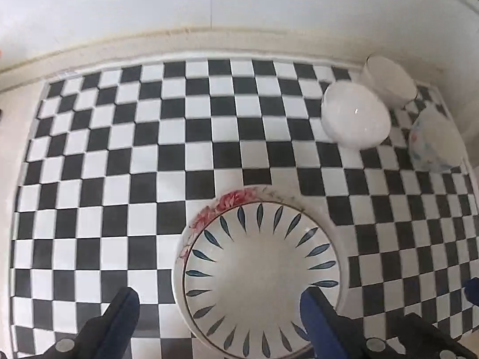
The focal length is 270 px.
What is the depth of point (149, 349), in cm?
31.8
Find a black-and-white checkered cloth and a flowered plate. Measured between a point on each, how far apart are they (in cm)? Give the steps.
Black-and-white checkered cloth: pixel (131, 148), depth ~ 38.8 cm
Flowered plate: pixel (254, 251), depth ~ 32.6 cm
Offset across the image ~ 22.7 cm
Depth offset = 38.8 - 32.6 = 6.2 cm
Total distance = sqrt(offset across the image**2 + depth offset**2) = sqrt(22.7**2 + 6.2**2) = 23.5 cm
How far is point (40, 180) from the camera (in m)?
0.372
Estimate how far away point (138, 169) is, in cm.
37.9
